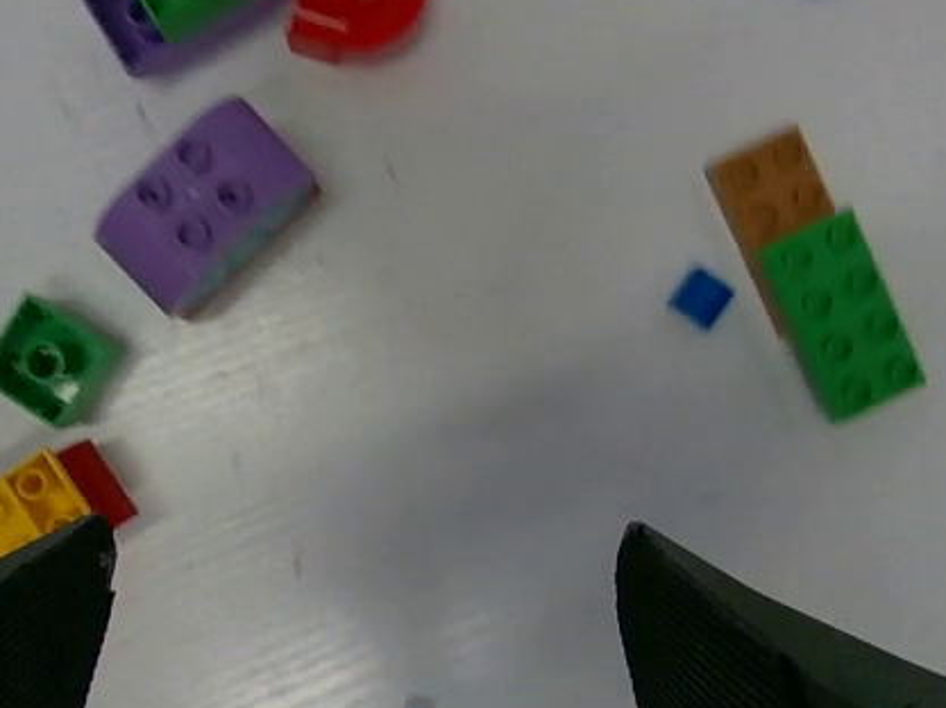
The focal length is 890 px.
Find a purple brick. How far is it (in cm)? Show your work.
Location: (205, 207)
Endpoints: (131, 277), (278, 135)
Span in pixels = sqrt((278 - 131)**2 + (277 - 135)**2) = 204 px
Actual span ~ 6.0 cm
Distance = focal length * actual span / span in pixels = 890 * 6.0 / 204 = 26.2 cm
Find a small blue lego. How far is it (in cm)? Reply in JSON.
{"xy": [704, 293], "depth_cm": 29.6}
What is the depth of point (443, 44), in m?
0.297
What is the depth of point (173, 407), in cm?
30.4
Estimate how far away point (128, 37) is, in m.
0.278
